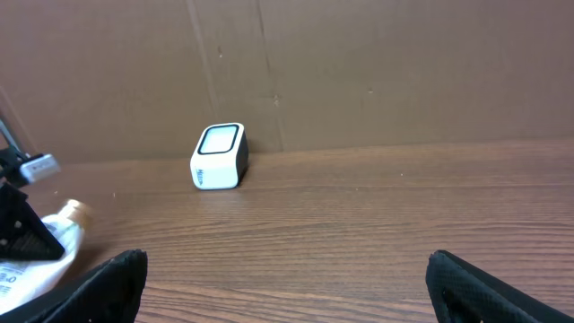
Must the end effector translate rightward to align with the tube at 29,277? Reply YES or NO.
NO
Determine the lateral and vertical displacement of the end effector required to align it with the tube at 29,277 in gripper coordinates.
Move the gripper 290 mm to the left and 185 mm down.
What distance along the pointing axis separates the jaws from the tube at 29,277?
Still 168 mm.
